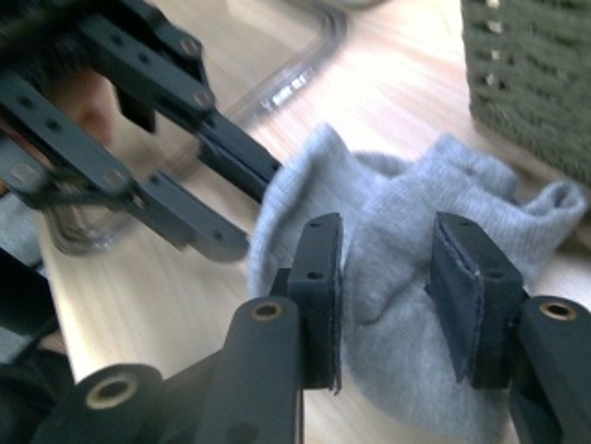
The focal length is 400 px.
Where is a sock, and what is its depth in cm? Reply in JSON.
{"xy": [405, 232], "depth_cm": 10.2}
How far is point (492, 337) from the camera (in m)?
0.073
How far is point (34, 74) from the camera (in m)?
0.133
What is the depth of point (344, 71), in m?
0.210
